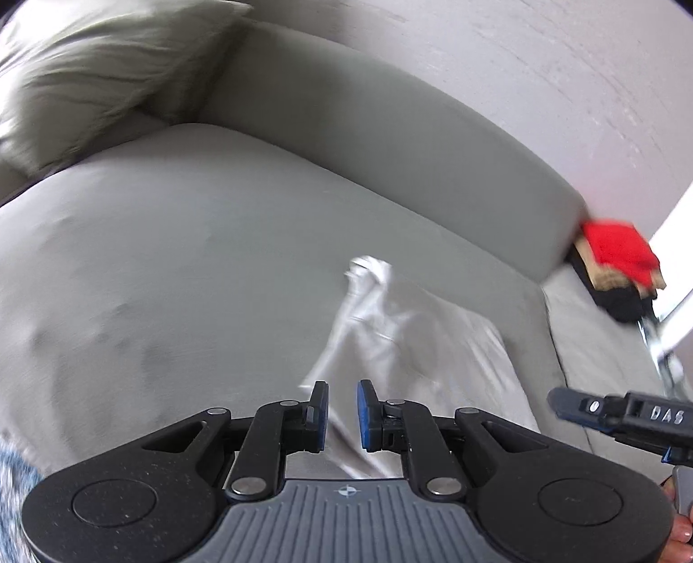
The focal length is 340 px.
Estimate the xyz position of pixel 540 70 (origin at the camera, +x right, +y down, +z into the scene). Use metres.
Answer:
(0.451, -0.507, 0.572)

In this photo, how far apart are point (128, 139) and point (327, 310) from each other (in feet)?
1.433

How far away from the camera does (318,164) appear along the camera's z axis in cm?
63.1

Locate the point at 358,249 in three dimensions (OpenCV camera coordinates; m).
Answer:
(0.016, -0.041, 0.433)

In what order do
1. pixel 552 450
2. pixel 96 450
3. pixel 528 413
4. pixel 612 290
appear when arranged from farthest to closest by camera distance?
pixel 612 290 > pixel 528 413 > pixel 96 450 > pixel 552 450

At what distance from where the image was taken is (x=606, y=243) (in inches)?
23.67

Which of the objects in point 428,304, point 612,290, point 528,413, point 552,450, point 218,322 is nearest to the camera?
point 552,450

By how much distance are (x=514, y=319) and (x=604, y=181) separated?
56.4cm

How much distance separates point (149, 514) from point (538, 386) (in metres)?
0.454

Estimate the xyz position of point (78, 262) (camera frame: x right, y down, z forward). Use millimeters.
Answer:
(-236, -22, 226)

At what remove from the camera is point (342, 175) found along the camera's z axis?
63.7cm

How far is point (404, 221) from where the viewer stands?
0.564 m

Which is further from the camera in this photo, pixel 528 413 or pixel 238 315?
pixel 528 413

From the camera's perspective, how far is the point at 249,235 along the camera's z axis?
14.05 inches

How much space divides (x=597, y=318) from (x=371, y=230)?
19.75 inches

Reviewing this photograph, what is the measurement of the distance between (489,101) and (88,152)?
805mm

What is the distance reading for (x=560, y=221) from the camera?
0.644 metres

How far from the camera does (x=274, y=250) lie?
1.164 feet

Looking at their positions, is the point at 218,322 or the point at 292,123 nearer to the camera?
the point at 218,322

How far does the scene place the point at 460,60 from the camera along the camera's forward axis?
61.7 centimetres

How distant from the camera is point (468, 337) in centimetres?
38.6

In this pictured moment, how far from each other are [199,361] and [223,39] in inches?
26.36
